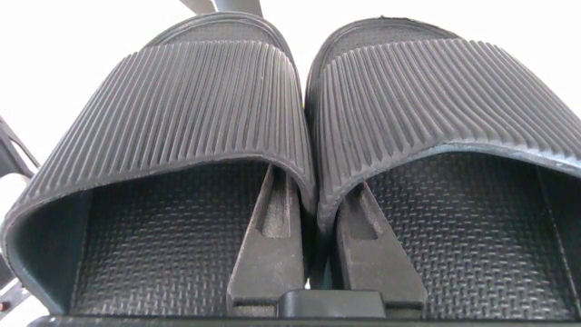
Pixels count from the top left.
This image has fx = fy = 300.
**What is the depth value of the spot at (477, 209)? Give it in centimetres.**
10.5

